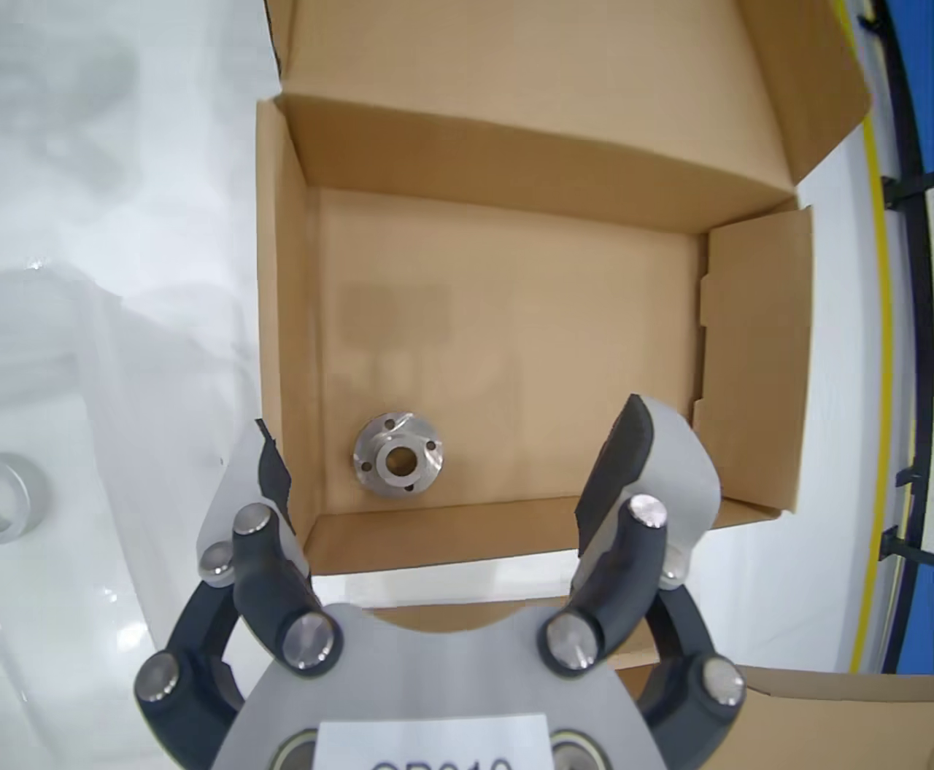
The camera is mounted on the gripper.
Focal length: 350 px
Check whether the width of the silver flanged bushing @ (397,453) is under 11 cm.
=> Yes.
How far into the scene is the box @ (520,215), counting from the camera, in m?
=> Estimated at 0.24 m.
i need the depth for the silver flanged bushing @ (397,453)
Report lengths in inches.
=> It's about 9 in away.
